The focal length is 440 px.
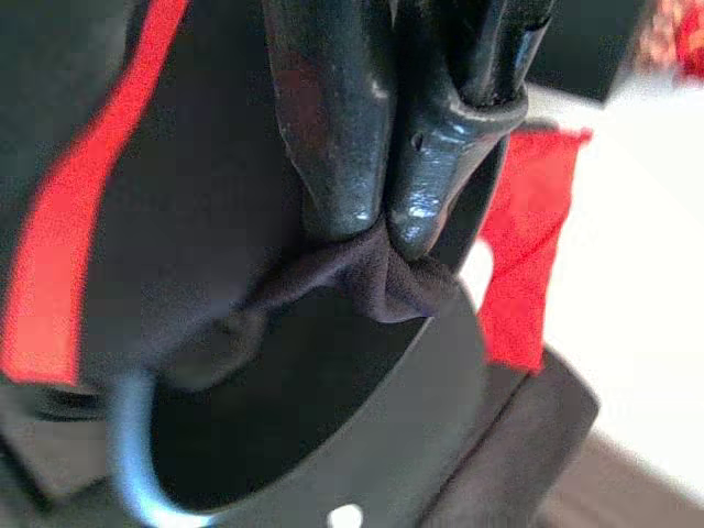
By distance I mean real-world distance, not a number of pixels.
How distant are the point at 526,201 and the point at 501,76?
0.813 m

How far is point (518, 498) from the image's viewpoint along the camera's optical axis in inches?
37.23

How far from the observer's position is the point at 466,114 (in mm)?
58

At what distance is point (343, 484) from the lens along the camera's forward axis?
335 millimetres

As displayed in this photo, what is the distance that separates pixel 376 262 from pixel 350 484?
0.313m

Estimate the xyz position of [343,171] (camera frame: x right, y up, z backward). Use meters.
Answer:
(-0.001, 0.014, -0.062)

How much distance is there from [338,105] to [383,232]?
0.077 feet

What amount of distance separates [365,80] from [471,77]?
0.014 meters

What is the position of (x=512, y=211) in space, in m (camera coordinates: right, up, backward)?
(0.295, 0.107, -0.803)

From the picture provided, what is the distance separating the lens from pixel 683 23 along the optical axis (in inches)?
39.35

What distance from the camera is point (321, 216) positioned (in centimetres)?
7.1

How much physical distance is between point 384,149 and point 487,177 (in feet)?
0.938

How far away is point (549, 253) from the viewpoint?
86.8cm

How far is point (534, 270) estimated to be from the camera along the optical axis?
872 mm

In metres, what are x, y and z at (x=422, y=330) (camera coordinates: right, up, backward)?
(0.058, -0.049, -0.355)

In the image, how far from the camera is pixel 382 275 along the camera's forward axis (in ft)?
0.254

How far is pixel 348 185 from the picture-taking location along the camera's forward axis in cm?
6.4
